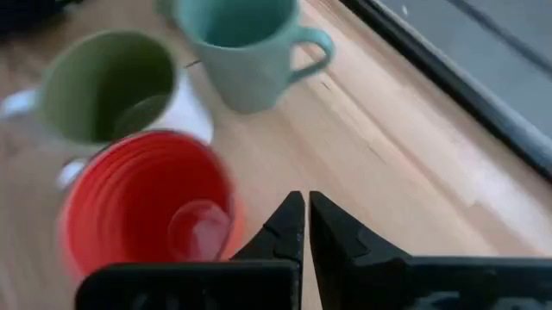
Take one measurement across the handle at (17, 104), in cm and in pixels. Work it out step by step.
Physical span ≈ 1.5 cm
Edges: (14, 93), (20, 114)
Apparent span = √((20 - 14)² + (114 - 93)²) = 22 px
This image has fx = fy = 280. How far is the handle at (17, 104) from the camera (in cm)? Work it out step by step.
Depth = focal length × physical span / apparent span = 280 × 1.5 / 22 = 19.1 cm
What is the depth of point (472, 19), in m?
0.389
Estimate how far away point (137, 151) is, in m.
0.158
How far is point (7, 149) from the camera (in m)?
0.308
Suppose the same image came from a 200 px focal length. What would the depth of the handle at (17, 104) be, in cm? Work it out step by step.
Depth = focal length × physical span / apparent span = 200 × 1.5 / 22 = 13.6 cm
